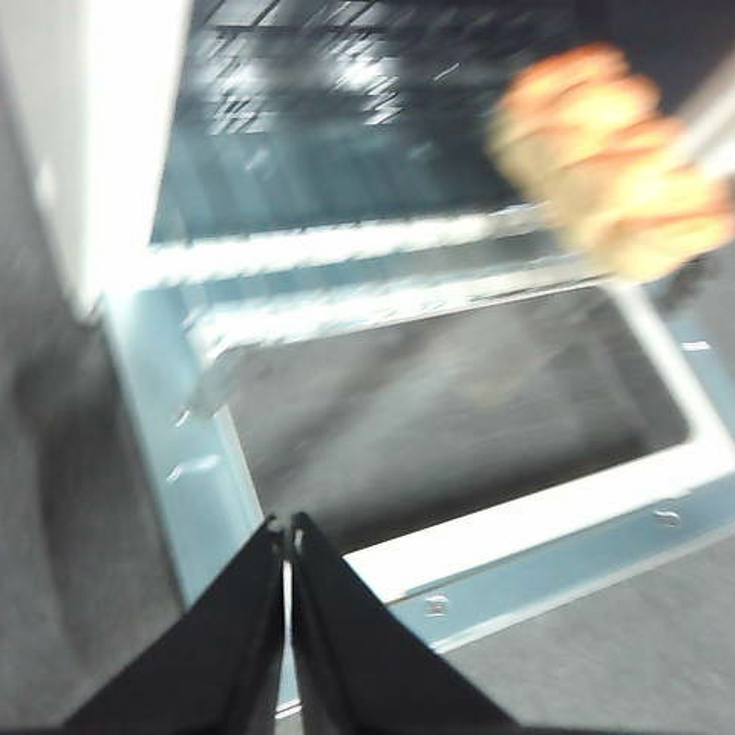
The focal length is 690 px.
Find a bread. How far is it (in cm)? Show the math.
Location: (616, 160)
Edges: (529, 66), (683, 264)
Size in pixels = √((683 - 529)² + (264 - 66)²) = 251 px
Actual size ≈ 10.6 cm
Depth = focal length × actual size / size in pixels = 690 × 10.6 / 251 = 29.1 cm
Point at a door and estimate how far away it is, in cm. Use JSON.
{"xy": [552, 529], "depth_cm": 28.2}
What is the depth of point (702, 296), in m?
0.444
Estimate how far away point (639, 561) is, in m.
0.286
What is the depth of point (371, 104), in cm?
38.0
